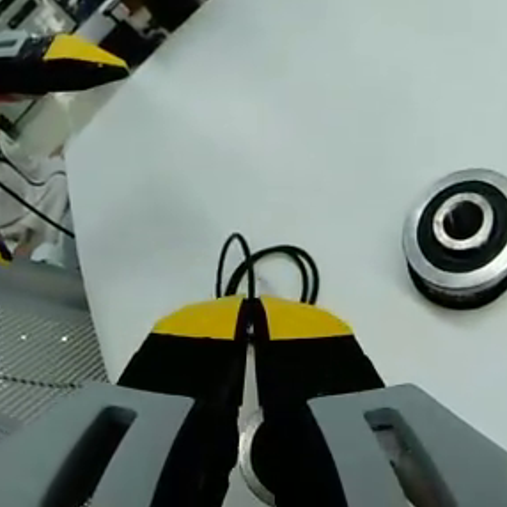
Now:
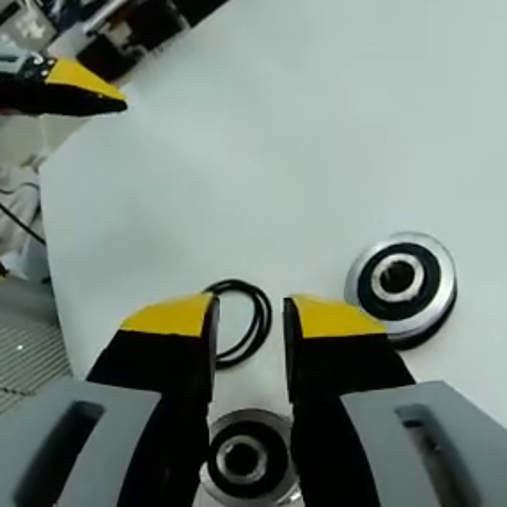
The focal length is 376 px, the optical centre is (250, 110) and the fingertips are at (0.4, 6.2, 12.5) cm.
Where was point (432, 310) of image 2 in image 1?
out of view
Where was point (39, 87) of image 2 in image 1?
[39, 66]
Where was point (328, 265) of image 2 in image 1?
[376, 222]
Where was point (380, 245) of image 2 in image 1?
[438, 187]
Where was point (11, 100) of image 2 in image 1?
[14, 84]
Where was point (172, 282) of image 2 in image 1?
[208, 255]
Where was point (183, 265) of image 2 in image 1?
[218, 234]
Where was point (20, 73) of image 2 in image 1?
[19, 55]
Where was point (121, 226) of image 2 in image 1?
[149, 203]
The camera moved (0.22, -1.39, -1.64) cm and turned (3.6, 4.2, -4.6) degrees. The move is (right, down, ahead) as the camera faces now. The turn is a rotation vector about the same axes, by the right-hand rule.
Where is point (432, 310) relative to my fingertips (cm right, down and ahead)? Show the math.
Same point in image 1: out of view, so can't triangulate
Depth ≈ 10.4 cm
Right of the camera ≈ 6.2 cm
Down from the camera ≈ 6.8 cm
From the fingertips = (right, down, depth) - fingertips = (6.2, 6.8, 10.4) - (0.4, 6.2, 12.5) = (5.8, 0.6, -2.1) cm
If I closed now, would that point be between the fingertips? no
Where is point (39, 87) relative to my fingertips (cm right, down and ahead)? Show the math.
Same point in image 1: (39, 66)
Lens distortion: too large to triangulate
Depth ≈ 17.8 cm
Right of the camera ≈ -11.2 cm
Down from the camera ≈ -1.2 cm
From the fingertips = (right, down, depth) - fingertips = (-11.2, -1.2, 17.8) - (0.4, 6.2, 12.5) = (-11.6, -7.4, 5.3) cm
If I closed now, would that point be between the fingertips? no
